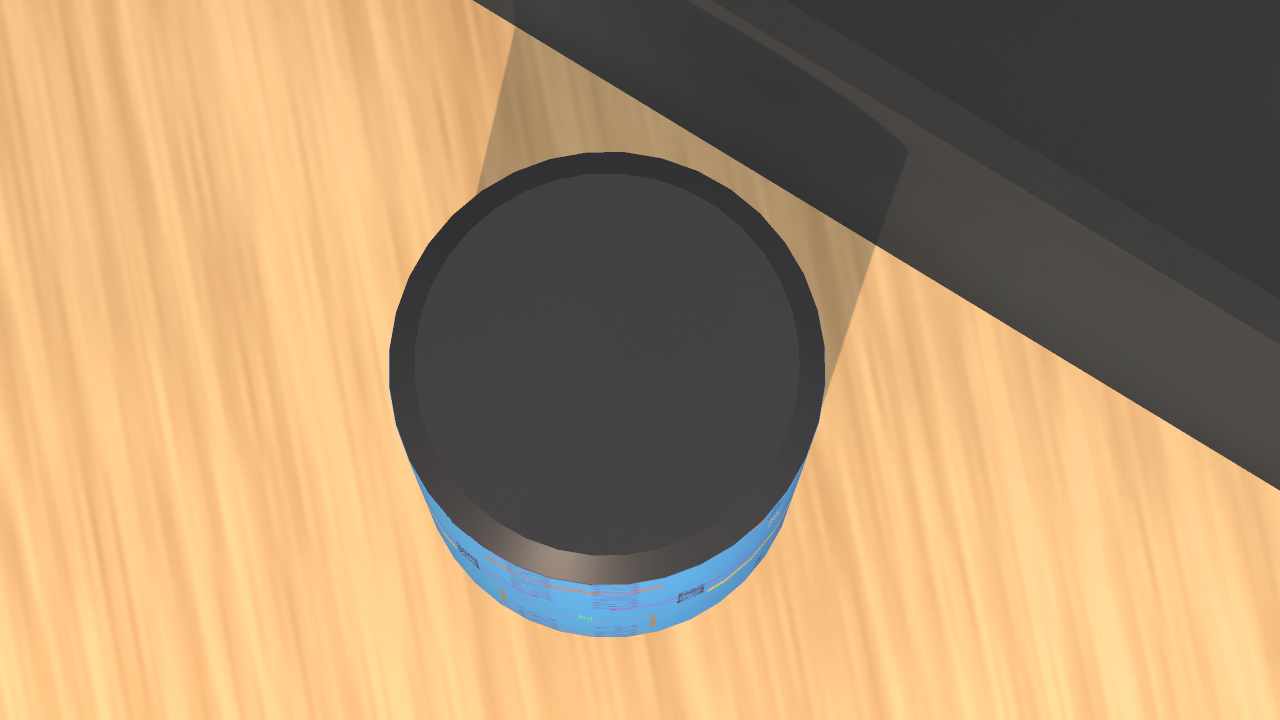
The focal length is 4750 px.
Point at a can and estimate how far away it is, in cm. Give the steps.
Position in the image: (607, 390)
Edges: (395, 317), (803, 463)
Size in pixels = √((803 − 395)² + (463 − 317)²) = 433 px
Real size ≈ 6.5 cm
Depth = focal length × real size / size in pixels = 4750 × 6.5 / 433 = 71.3 cm
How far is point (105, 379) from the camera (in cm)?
83.6
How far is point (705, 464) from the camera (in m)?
0.712
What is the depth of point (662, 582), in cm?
72.2
